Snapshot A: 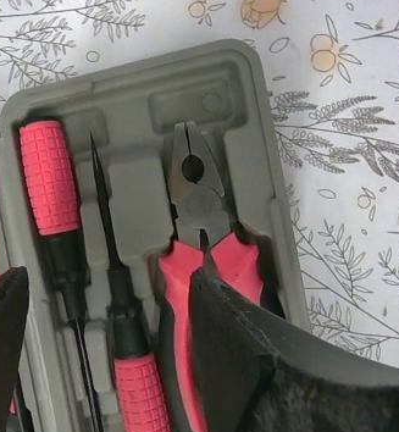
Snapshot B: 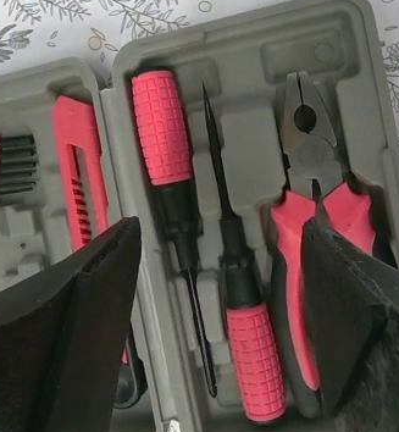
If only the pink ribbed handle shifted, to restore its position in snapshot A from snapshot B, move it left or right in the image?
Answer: left
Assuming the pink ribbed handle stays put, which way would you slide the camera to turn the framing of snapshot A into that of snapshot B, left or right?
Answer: left
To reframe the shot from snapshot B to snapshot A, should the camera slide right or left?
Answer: right
